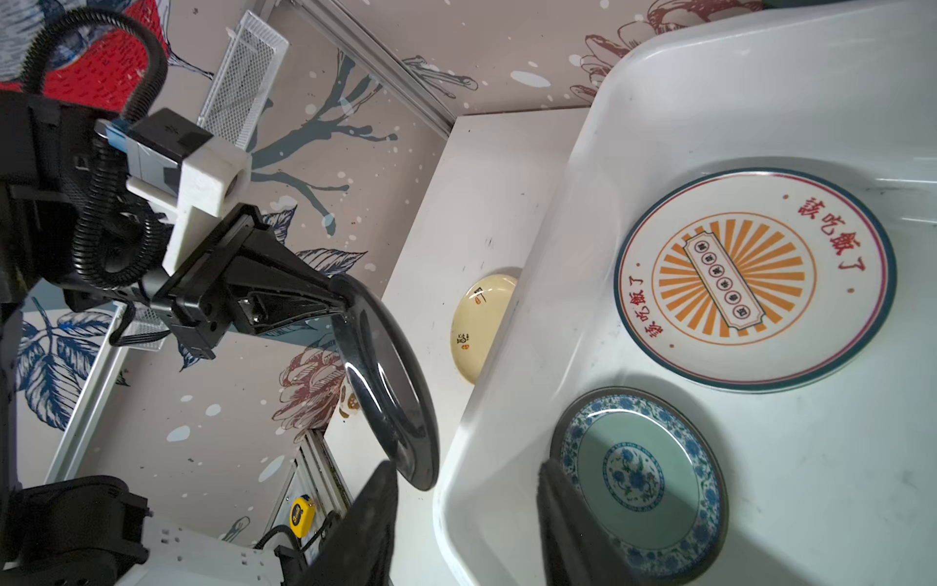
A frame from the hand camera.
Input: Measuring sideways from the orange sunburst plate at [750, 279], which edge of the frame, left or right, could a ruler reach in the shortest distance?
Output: right
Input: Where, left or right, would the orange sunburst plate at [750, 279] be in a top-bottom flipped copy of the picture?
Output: right
